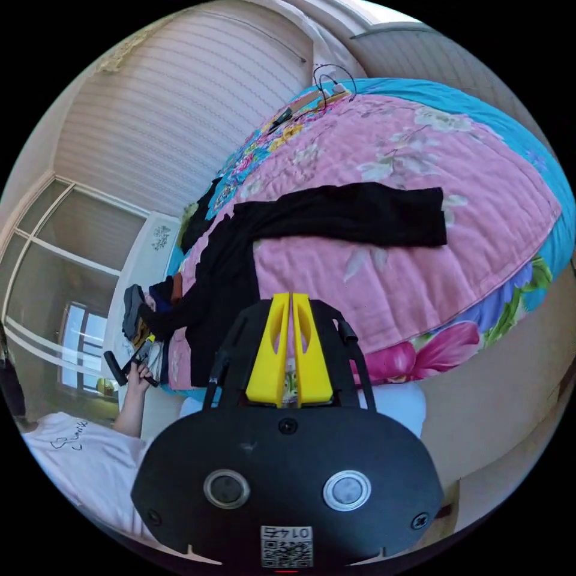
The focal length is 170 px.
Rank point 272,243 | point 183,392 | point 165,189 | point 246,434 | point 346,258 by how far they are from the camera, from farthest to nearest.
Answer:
point 165,189, point 183,392, point 272,243, point 346,258, point 246,434

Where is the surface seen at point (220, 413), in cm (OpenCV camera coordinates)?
(-2.2, 4.1, 4.7)

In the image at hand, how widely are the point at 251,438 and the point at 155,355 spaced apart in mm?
1166

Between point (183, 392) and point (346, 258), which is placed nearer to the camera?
point (346, 258)

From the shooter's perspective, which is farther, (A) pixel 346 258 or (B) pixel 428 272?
(A) pixel 346 258

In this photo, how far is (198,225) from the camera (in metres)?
1.063

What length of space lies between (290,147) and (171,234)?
1779 millimetres

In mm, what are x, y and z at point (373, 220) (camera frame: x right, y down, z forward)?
(137, -112, 226)

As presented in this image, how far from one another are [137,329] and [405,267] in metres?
1.100

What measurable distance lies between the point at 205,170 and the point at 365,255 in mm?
2016

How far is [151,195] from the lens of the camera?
143.0 cm

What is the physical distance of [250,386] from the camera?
6.2 cm

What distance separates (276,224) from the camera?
387mm

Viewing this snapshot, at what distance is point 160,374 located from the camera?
2.754ft

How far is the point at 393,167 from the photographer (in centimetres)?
22.5

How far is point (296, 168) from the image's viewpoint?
1.437 ft

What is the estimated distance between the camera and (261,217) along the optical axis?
0.444m

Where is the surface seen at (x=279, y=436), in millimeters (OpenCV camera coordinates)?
(-2, 44, 41)

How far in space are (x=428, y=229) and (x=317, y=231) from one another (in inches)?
7.43

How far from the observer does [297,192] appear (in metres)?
0.371

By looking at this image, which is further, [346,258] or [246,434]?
[346,258]

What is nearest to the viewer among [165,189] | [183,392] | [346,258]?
[346,258]

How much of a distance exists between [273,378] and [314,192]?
37.1cm
